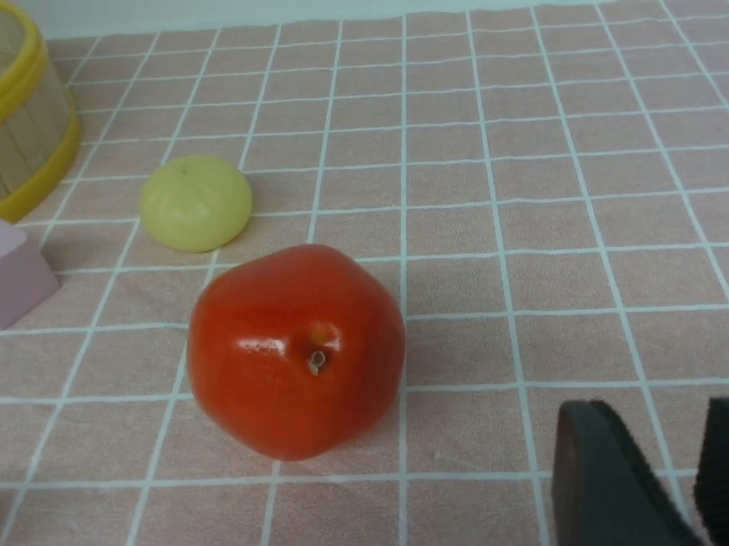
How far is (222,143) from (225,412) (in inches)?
9.55

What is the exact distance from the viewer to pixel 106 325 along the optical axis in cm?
32.9

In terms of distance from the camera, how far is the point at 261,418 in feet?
0.74

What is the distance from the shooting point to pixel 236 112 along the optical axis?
460 millimetres

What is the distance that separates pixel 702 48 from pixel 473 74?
0.15m

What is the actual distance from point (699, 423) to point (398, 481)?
4.64 inches

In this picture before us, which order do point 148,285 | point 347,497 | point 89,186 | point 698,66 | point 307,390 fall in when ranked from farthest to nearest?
point 698,66
point 89,186
point 148,285
point 347,497
point 307,390

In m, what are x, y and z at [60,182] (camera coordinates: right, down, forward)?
(-0.180, -0.054, 0.417)

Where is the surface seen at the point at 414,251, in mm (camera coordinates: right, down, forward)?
(25, -11, 347)

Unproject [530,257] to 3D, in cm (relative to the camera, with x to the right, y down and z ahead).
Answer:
(8.1, -0.8, 33.6)

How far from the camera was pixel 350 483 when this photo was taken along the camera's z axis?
258mm

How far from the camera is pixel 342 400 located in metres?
0.23

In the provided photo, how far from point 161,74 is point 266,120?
0.11 meters

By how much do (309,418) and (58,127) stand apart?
0.939ft

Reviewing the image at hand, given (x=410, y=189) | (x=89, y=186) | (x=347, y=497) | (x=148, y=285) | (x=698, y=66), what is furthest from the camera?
(x=698, y=66)

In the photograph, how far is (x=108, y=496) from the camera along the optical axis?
0.26 meters

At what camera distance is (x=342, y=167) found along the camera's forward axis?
1.328ft

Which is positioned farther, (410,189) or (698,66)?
(698,66)

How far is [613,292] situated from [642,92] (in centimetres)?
17.8

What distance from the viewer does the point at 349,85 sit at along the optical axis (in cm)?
47.2

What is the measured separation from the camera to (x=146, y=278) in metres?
0.35

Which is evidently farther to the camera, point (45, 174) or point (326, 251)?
point (45, 174)

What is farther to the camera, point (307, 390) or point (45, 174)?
point (45, 174)
